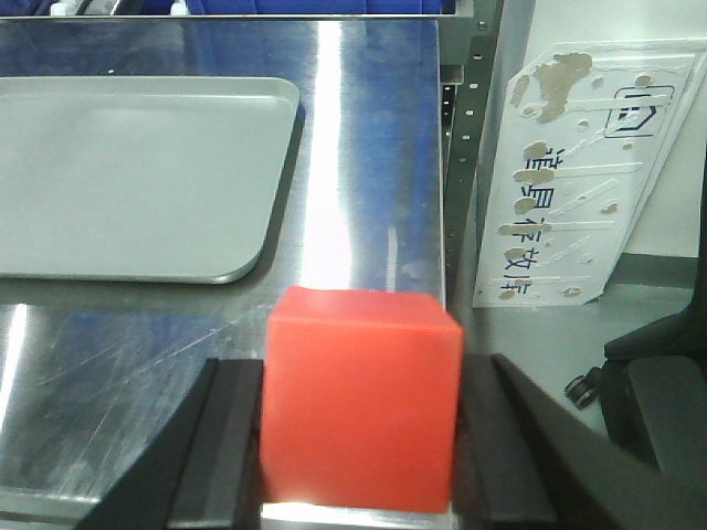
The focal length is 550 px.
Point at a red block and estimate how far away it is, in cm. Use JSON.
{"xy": [365, 363], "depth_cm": 8.8}
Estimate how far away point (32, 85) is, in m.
0.510
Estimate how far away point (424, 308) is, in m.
0.101
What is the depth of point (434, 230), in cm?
37.5
